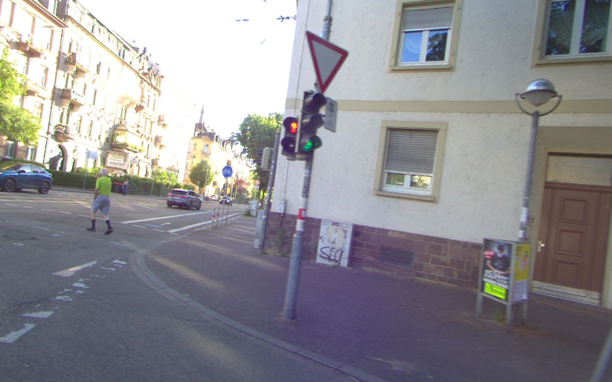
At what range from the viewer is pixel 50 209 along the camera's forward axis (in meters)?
14.7

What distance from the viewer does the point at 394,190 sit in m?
9.43

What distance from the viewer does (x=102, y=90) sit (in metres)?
46.1

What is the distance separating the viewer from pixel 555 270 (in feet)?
27.4

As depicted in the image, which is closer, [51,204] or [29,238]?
[29,238]

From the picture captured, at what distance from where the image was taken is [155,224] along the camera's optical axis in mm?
15304

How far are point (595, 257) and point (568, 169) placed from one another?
1845 millimetres

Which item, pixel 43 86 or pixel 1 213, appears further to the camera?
pixel 43 86

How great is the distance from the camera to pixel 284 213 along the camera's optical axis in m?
10.1

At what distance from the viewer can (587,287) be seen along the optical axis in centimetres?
811

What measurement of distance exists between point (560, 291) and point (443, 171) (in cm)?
346

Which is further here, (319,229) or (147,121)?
(147,121)

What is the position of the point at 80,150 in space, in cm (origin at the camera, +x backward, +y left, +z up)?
(-4303, 2671, 464)

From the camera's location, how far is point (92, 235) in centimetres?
984

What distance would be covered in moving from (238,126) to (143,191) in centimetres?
1484

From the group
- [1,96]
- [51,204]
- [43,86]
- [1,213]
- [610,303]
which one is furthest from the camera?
[43,86]

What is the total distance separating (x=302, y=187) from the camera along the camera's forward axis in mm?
10050

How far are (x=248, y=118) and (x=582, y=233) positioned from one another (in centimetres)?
4497

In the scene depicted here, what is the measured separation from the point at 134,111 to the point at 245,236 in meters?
48.6

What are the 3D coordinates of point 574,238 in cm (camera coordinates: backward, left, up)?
(-830, -572, -99)

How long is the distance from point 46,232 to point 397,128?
29.7 ft

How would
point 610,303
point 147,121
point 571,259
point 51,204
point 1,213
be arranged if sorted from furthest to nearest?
point 147,121, point 51,204, point 1,213, point 571,259, point 610,303

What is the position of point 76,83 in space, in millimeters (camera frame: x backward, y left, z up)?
(-40518, 25527, 11427)
